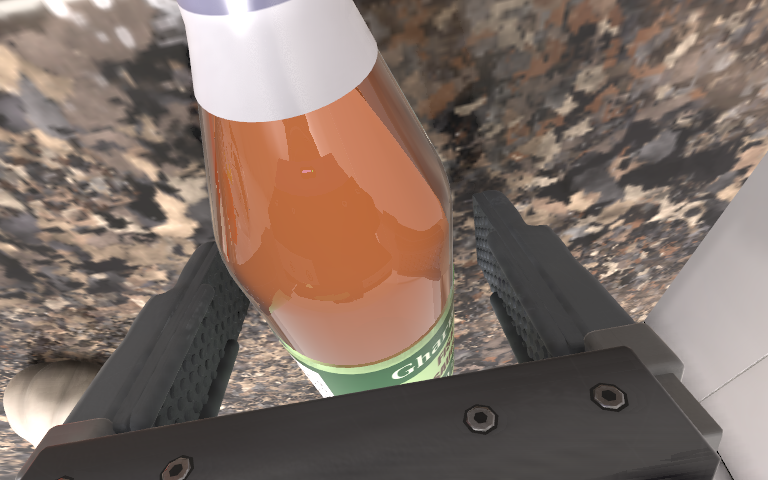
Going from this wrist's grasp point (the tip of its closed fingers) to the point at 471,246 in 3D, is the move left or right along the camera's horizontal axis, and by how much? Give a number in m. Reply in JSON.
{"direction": "right", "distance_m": 0.049}

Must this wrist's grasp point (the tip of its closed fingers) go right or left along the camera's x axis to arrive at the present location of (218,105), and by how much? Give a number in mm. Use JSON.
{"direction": "left", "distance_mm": 17}

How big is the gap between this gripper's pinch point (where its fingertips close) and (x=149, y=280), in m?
0.092

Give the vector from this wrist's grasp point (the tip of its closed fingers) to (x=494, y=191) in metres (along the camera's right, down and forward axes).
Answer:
(0.047, -0.020, -0.011)

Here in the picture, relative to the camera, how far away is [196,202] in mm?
146

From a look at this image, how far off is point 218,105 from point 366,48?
0.027 m

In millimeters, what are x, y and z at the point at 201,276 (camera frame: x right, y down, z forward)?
(-55, 11, 127)

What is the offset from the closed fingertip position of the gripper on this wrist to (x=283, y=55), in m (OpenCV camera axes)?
(-0.005, -0.032, -0.089)

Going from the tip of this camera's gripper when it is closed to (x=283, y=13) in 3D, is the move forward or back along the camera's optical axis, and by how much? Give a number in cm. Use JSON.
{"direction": "back", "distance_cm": 9.2}

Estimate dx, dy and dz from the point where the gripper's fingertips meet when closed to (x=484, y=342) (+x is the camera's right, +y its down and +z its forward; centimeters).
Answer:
(7.5, 6.2, 11.9)

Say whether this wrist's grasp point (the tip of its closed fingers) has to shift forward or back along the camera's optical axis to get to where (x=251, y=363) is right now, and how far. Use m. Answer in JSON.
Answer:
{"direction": "forward", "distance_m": 0.099}

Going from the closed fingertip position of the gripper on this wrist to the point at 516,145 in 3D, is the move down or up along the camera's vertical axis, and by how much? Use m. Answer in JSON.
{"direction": "up", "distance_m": 0.036}

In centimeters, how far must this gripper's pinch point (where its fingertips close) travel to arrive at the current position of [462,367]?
18.5

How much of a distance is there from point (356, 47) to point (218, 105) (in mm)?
25

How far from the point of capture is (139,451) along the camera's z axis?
63 mm

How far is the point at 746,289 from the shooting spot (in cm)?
27.6

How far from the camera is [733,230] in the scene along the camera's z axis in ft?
0.910

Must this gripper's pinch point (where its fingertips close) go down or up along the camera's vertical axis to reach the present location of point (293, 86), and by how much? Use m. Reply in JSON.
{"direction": "up", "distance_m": 0.028}

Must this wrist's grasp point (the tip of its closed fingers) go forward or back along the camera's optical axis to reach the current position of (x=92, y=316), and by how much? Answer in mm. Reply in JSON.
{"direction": "forward", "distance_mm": 39}

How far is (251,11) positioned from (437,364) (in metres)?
0.120
